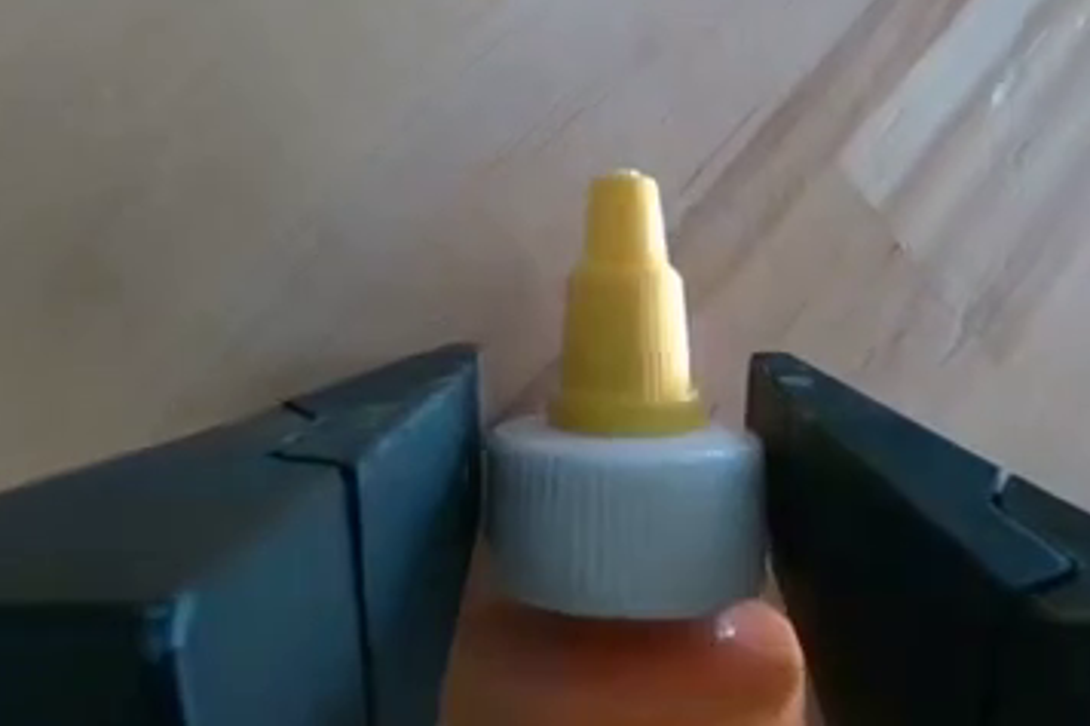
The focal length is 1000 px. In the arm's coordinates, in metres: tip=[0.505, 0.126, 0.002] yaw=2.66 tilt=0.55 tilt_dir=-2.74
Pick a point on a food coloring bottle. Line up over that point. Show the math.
Food coloring bottle: pixel (613, 583)
Spot straight below the gripper: (626, 391)
Offset right in the picture ≈ -0.012 m
Offset up in the picture ≈ -0.013 m
Picture right, in the arm's axes = (cos(yaw), sin(yaw)) = (cos(2.66), sin(2.66)) = (-0.886, 0.463)
Picture up, in the arm's axes = (-sin(yaw), cos(yaw)) = (-0.463, -0.886)
Move = offset right × picture right + offset up × picture up = -0.012 × (-0.886, 0.463) + (-0.013) × (-0.463, -0.886) = (0.017, 0.006) m
Target = tip + move = (0.505, 0.126) + (0.017, 0.006) = (0.522, 0.132) m
Distance to move = √(0.017² + 0.006²) = 0.018 m
Lined up before moving (within 0.02 m)? 0.018 < 0.02, so yes
